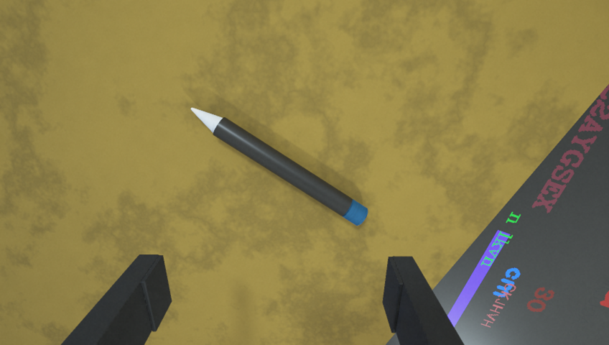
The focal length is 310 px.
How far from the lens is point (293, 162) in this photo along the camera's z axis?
20.4 cm

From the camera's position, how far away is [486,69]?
0.612 feet

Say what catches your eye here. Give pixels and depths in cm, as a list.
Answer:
- marker (284, 167): 20.0 cm

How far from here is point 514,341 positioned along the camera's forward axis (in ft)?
0.79

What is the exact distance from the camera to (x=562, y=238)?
214 mm

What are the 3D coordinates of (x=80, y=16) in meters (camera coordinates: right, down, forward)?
(-0.142, -0.099, 0.197)

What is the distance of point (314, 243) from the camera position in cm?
23.0

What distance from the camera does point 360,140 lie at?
0.673 feet

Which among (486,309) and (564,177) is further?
(486,309)

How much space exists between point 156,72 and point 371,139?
0.481 ft

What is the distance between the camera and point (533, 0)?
0.573 feet

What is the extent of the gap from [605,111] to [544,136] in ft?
0.12

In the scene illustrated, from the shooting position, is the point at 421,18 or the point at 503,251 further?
the point at 503,251

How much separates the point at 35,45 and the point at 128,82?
65 millimetres

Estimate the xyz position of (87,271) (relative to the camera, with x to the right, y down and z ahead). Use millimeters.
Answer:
(-177, 80, 254)

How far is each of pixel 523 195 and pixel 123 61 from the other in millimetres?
278

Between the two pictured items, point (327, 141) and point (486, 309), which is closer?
point (327, 141)

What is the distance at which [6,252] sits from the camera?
256mm
